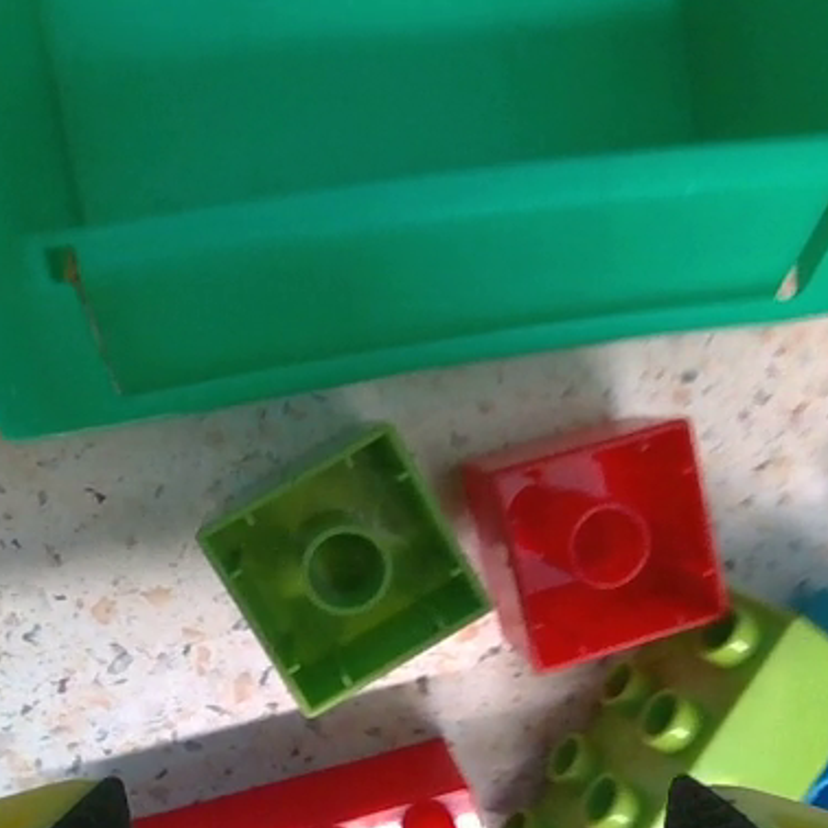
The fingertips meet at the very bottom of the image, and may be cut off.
gripper-frame vertical shift to the green container seen at (415, 147): 6.3 centimetres up
the green brick seen at (750, 702) horizontal side vs hand: right
